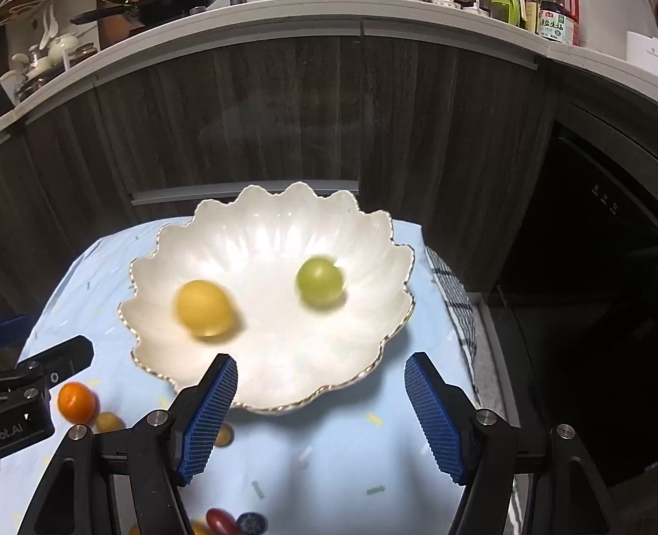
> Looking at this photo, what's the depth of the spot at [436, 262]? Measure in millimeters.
364
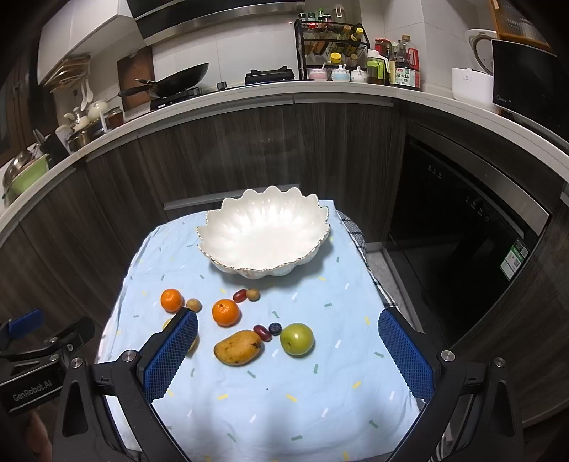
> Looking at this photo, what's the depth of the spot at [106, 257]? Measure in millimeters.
814
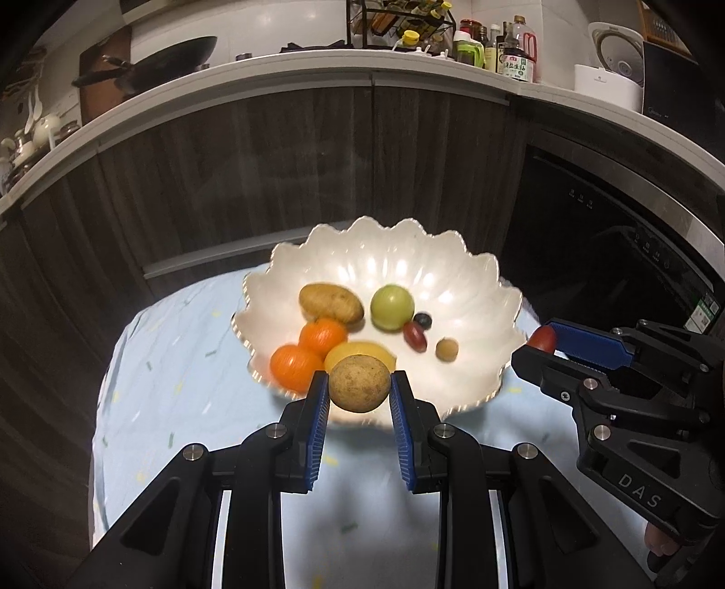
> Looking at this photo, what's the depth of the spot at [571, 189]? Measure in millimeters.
435
